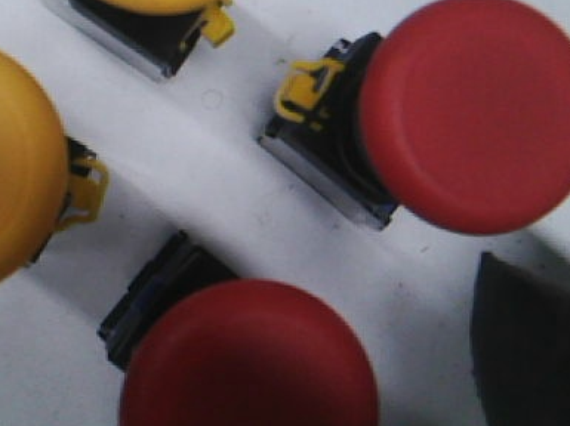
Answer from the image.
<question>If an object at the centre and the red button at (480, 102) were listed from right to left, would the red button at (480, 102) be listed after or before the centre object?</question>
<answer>before</answer>
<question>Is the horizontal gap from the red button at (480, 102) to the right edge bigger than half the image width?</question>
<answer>no</answer>
